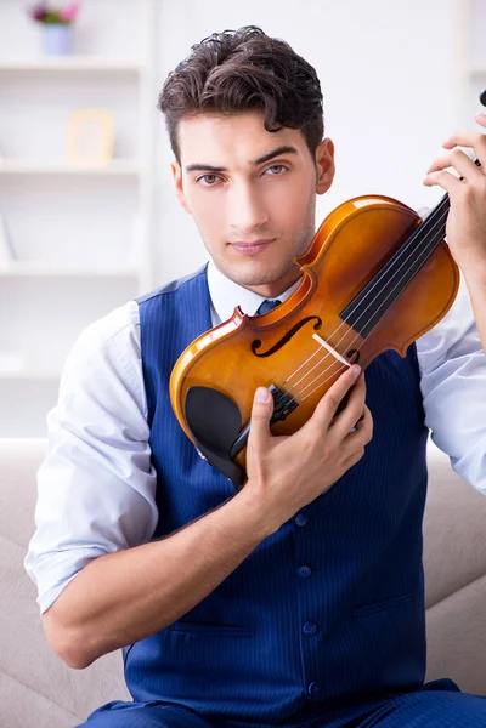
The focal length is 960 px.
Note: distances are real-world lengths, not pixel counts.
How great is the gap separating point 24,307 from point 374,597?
11.7 feet

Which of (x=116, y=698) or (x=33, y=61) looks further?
(x=33, y=61)

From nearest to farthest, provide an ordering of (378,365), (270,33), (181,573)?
1. (181,573)
2. (378,365)
3. (270,33)

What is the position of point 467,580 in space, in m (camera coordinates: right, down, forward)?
(0.42, 0.41, 1.80)

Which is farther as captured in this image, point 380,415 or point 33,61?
point 33,61

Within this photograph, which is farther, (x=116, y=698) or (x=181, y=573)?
(x=116, y=698)

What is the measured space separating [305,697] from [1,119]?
12.6 ft

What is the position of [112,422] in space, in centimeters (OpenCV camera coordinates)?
(-19, 9, 141)

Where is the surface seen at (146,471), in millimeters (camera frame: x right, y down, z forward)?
(-144, 160, 1436)

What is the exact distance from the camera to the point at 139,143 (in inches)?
183

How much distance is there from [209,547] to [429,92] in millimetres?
3846

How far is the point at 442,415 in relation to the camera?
148 centimetres

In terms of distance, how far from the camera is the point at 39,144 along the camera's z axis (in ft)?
15.2

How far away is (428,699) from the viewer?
132 cm

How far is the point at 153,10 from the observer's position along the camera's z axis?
456cm

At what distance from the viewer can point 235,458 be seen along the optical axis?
1.22 metres

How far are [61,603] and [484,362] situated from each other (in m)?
0.73

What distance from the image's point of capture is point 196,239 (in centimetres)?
471

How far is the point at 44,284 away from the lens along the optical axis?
4.69 m

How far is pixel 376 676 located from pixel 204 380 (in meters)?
0.54

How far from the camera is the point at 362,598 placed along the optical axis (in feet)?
4.61

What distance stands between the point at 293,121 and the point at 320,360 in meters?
0.41

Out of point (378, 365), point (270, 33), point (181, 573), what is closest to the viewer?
point (181, 573)
